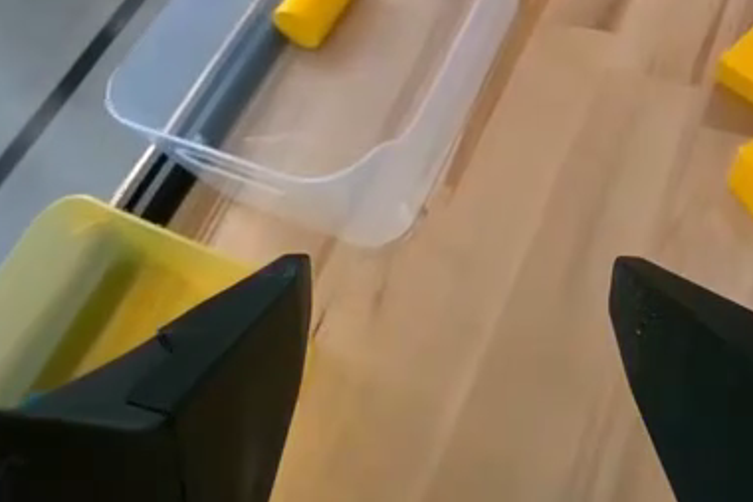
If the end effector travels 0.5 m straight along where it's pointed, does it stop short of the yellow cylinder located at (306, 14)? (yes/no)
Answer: No.
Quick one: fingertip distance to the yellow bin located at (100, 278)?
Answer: Around 26.1 cm, I'd say.
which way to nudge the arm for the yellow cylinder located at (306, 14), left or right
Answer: That's left.
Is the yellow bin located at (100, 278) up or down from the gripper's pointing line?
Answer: You'd move down.
